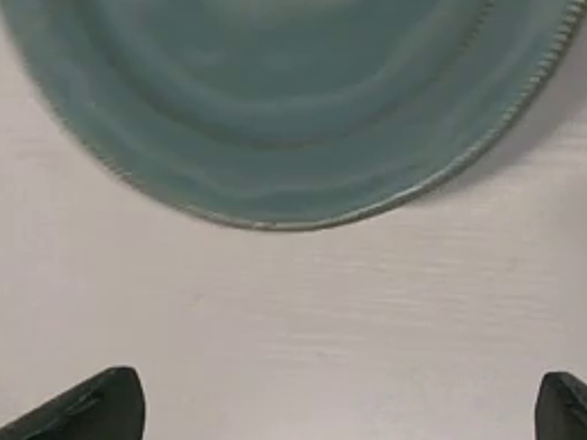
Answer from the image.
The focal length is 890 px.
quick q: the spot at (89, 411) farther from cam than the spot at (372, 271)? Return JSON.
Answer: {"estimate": false}
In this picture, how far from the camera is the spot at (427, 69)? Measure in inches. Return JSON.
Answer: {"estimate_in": 10.9}
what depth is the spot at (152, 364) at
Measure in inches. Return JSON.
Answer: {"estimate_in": 15.0}
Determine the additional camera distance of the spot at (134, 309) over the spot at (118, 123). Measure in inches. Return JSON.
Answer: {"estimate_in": 2.2}
